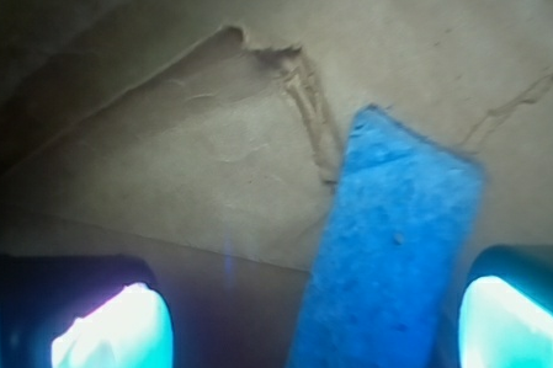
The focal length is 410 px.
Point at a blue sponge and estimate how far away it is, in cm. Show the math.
Pixel: (383, 271)
Opposite edges: (314, 263), (442, 299)
Apparent span = sqrt((442 - 314)^2 + (299 - 263)^2) = 133 px
True span ≈ 2.4 cm
Distance from the camera = focal length * true span / apparent span = 410 * 2.4 / 133 = 7.4 cm
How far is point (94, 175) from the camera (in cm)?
10.2
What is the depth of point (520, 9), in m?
0.10
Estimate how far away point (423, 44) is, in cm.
10.4
